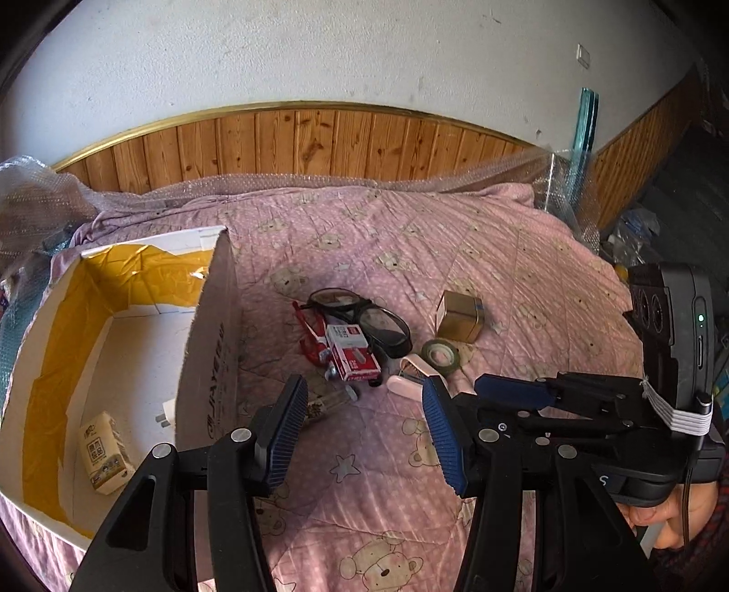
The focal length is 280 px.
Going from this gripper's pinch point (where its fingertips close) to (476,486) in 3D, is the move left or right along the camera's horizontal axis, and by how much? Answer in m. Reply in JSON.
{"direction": "right", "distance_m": 0.030}

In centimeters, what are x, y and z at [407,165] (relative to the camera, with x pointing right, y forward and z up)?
(11.6, 68.7, 39.0)

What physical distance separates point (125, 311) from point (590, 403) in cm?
51.6

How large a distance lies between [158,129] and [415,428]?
2.425 ft

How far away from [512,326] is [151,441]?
483 millimetres

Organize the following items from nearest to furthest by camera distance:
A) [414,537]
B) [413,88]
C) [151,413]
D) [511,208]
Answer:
[414,537], [151,413], [413,88], [511,208]

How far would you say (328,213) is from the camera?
0.568m

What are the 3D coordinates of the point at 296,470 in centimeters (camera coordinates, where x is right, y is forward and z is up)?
(-6.0, 21.2, -14.3)

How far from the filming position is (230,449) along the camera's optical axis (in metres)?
0.066

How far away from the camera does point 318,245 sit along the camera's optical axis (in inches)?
18.61

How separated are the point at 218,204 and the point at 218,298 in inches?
18.13

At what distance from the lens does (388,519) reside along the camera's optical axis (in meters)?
0.187

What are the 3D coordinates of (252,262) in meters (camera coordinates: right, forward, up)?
(-0.178, 0.416, 0.073)

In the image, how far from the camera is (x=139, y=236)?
45.3cm

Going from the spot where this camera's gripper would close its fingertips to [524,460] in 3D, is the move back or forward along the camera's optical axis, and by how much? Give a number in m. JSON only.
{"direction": "back", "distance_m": 0.067}

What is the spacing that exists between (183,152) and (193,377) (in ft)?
1.937

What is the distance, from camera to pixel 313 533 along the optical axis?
0.566 ft

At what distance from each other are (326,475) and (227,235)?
0.257 metres

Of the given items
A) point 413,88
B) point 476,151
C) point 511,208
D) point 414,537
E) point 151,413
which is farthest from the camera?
point 511,208

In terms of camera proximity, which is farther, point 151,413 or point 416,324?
point 416,324

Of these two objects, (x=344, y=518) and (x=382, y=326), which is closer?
(x=344, y=518)

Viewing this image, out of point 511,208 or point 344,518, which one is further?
point 511,208

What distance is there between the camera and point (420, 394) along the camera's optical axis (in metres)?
0.269

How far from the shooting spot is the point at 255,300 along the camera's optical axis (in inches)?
14.22

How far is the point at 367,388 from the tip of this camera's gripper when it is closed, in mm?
163

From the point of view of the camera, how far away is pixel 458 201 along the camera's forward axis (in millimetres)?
721

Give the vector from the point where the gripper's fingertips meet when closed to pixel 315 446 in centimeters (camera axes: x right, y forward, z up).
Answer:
(-4.4, 10.2, -9.1)
